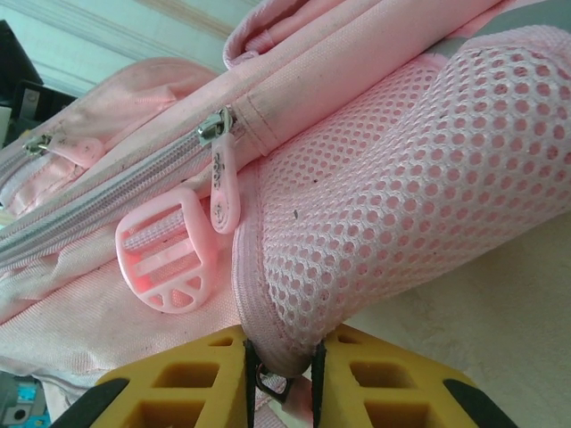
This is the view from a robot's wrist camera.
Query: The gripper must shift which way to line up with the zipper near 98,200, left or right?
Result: left
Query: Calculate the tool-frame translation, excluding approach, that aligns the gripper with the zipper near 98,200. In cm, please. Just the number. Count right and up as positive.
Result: (-6.1, 2.5)
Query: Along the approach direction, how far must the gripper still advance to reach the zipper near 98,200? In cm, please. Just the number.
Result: 3.4
